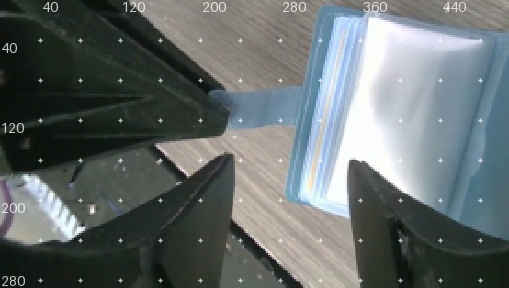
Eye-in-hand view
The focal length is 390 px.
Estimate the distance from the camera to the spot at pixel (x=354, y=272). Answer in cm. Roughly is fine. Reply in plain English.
The range from the camera to the spot at pixel (x=354, y=272) is 21 centimetres.

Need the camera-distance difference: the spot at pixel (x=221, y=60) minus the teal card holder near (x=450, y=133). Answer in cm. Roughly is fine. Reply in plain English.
Measured from the camera, the spot at pixel (x=221, y=60) sits behind the teal card holder near (x=450, y=133) by 9 centimetres.

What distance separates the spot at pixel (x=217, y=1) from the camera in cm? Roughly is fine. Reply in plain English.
The image puts the spot at pixel (x=217, y=1) at a depth of 24 centimetres.

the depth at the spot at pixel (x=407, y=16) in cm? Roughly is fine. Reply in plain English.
In camera coordinates, the spot at pixel (x=407, y=16) has a depth of 18 centimetres.

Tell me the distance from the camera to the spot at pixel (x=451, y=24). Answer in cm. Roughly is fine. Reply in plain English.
The spot at pixel (x=451, y=24) has a depth from the camera of 17 centimetres.

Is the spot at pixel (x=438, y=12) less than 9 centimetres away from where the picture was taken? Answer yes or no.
no

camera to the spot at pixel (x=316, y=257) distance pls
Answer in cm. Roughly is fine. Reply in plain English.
Measured from the camera, the spot at pixel (x=316, y=257) is 23 centimetres away.

